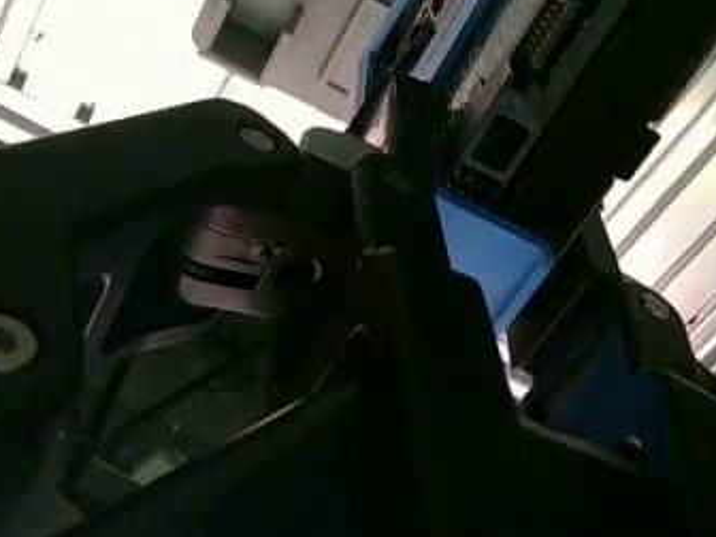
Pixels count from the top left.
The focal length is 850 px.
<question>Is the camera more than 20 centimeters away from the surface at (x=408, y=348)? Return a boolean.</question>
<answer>false</answer>
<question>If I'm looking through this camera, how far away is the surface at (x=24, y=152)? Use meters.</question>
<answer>Around 0.089 meters.</answer>
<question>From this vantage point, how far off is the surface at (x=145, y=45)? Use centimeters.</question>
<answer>Around 47.1 centimeters.</answer>
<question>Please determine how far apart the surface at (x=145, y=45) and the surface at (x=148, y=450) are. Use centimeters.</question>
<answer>Best guess: 141.9 centimeters.</answer>
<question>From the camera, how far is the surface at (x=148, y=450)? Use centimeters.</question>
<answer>I'd estimate 176.8 centimeters.</answer>
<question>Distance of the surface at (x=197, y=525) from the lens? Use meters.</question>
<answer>Close to 0.067 meters.</answer>
